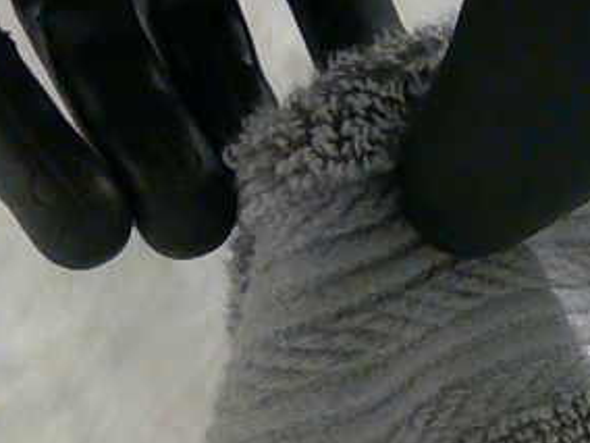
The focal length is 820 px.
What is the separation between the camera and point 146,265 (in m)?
0.59

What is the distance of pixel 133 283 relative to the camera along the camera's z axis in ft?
1.92

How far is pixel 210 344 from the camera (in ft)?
1.99

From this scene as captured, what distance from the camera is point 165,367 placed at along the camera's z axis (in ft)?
1.94

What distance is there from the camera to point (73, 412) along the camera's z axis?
1.830ft

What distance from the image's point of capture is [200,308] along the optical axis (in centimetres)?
60.7
